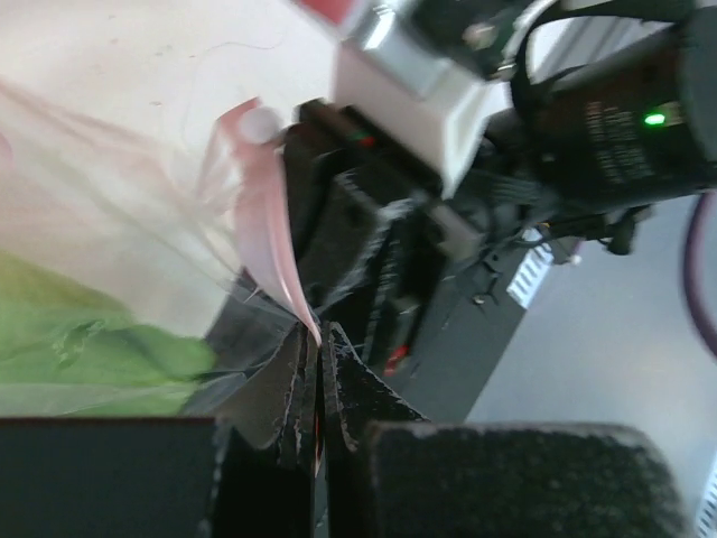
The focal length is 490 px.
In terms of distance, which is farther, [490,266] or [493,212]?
[490,266]

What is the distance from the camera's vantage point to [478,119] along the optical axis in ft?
0.479

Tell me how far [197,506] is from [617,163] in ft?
0.599

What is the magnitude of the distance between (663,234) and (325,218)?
58.3 centimetres

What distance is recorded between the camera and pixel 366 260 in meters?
0.155

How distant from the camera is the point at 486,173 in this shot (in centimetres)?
19.7

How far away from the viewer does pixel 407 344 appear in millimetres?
201

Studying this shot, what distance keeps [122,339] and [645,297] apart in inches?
21.73

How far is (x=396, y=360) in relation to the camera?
20.6cm

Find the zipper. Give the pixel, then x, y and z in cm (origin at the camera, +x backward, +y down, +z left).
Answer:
(268,240), at (-15.7, -0.9, 3.0)

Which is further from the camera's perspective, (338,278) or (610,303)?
(610,303)

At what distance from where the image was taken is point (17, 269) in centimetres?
27.0

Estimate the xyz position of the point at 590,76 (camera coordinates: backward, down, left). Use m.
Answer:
(-0.172, -0.066, -0.080)

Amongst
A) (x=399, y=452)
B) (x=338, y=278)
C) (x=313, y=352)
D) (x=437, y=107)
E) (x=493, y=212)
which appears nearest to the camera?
(x=399, y=452)

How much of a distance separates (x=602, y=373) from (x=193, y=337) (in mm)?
427

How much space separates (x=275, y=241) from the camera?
6.14 inches

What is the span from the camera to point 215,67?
343 mm

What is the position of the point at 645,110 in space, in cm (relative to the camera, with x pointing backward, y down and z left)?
(-15.7, -5.0, -9.0)
